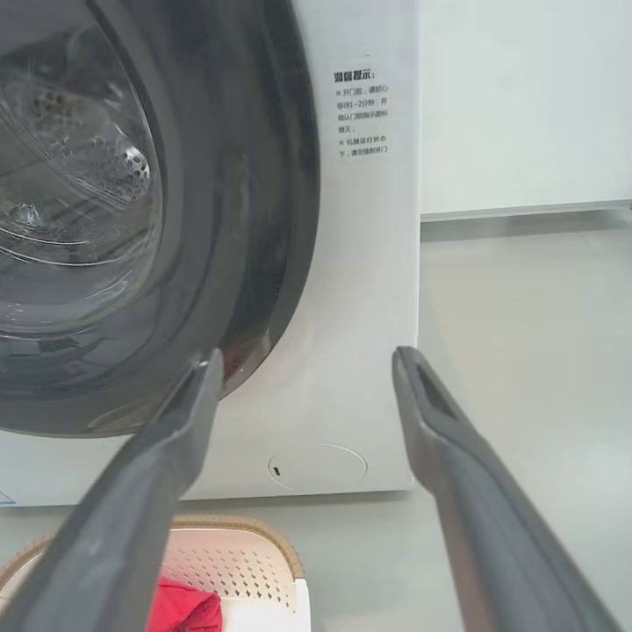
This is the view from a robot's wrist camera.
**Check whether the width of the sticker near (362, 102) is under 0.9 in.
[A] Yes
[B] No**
B

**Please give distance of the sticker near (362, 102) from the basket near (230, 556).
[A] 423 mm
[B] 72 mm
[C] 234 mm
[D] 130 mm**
A

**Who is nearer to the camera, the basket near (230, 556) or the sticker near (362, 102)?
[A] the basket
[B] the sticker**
B

